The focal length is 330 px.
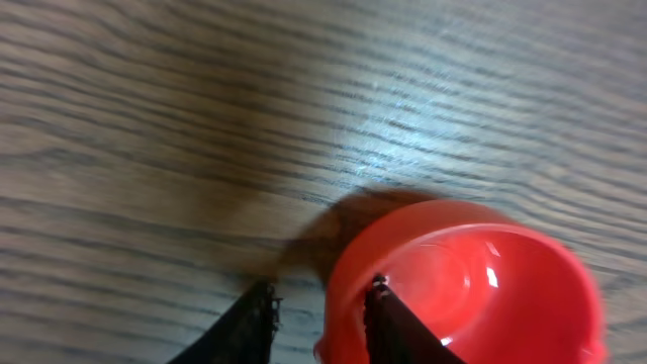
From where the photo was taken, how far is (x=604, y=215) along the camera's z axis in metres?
0.107

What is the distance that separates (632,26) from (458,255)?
8.7 cm

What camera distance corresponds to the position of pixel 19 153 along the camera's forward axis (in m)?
0.093

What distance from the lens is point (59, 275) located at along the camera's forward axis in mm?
99

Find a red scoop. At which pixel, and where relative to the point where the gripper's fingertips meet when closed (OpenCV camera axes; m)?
(495, 294), offset (0.054, 0.001, 0.006)

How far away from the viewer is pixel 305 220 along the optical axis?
0.101 metres

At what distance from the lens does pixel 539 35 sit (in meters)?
0.097

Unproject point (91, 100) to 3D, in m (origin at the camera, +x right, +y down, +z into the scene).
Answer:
(-0.066, -0.023, 0.092)

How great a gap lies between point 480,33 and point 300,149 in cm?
6.3

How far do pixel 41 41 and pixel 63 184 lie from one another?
0.130 ft

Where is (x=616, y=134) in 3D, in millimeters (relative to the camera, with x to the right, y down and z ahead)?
(93, -15, 103)

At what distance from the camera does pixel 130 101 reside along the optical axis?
9.3 centimetres

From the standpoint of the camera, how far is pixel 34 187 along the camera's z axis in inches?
3.74

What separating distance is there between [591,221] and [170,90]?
13.8cm

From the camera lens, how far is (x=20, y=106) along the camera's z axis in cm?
9.2
